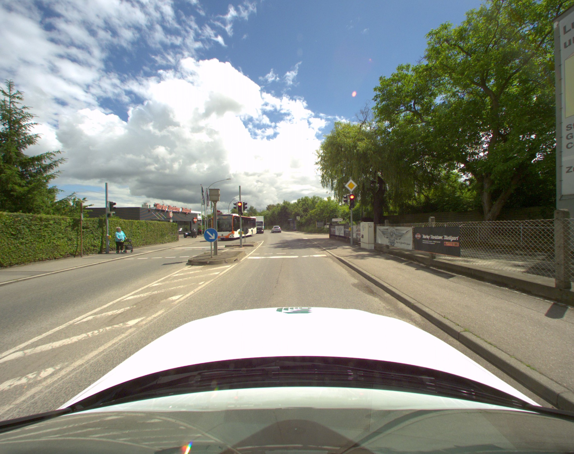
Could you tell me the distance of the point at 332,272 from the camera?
6806 millimetres

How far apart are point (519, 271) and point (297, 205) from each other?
5162 centimetres

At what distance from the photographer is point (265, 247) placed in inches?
573

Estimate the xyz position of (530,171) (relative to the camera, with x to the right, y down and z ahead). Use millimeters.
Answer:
(14104, -3139, 12678)

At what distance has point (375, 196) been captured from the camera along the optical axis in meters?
21.7

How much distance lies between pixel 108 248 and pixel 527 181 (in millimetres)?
26903

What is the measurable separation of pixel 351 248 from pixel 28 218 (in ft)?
48.2

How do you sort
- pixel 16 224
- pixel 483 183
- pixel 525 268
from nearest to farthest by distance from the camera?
1. pixel 525 268
2. pixel 16 224
3. pixel 483 183

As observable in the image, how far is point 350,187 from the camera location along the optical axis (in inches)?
532

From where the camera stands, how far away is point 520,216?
13772 mm

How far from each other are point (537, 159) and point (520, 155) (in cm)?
226

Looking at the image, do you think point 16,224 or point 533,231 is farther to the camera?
point 533,231

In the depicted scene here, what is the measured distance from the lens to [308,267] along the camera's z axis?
25.4 feet

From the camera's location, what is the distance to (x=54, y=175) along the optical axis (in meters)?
12.4

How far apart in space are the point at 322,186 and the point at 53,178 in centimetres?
1891

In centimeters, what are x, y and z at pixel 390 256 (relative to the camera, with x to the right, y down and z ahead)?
(394, 121, 852)

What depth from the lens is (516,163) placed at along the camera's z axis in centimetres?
1092

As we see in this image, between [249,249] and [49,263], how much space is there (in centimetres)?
940

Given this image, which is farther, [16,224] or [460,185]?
[460,185]

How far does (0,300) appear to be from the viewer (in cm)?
492

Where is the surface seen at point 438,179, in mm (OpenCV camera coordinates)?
(15375, -4708, 22414)

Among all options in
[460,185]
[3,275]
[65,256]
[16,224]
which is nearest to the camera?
[3,275]
